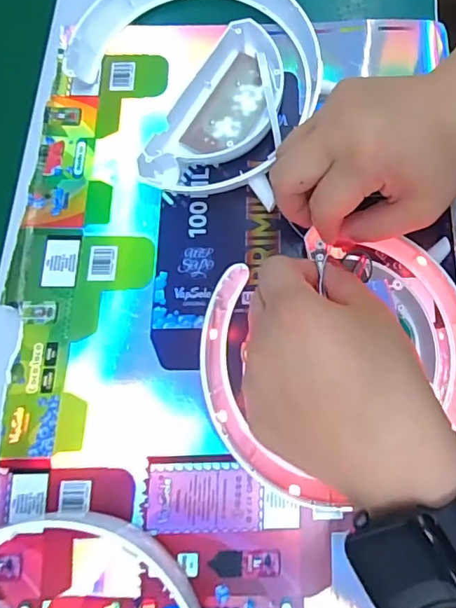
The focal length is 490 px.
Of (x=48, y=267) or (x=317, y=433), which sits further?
(x=48, y=267)

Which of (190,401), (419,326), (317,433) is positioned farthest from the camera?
(190,401)

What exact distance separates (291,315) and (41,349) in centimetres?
18.3

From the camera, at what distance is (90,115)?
35.1 centimetres

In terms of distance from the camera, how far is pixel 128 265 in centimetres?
33.8

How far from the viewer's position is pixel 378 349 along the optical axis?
21.4cm

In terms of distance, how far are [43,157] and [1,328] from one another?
112 mm

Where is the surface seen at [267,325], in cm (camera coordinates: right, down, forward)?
(1.9, 0.7, 22.7)

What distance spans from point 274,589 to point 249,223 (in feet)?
0.674

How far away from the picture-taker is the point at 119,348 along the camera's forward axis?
0.332m

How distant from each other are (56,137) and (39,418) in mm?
180

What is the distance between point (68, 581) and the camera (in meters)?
0.334

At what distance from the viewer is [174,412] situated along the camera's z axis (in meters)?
0.325

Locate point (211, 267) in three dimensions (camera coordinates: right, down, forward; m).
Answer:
(-0.009, -0.026, 0.329)

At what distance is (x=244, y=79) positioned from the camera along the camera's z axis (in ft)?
1.067

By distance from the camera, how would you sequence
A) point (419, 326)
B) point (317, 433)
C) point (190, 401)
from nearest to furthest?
point (317, 433) → point (419, 326) → point (190, 401)

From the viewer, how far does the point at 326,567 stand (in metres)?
0.307

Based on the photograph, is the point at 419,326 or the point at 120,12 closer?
the point at 419,326

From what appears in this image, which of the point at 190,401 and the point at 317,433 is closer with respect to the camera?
the point at 317,433

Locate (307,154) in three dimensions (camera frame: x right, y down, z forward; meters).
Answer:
(0.040, -0.077, 0.240)

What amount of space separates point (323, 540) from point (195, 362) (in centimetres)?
12.3

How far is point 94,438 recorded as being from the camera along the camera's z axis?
12.96 inches

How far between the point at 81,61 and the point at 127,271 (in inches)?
5.93
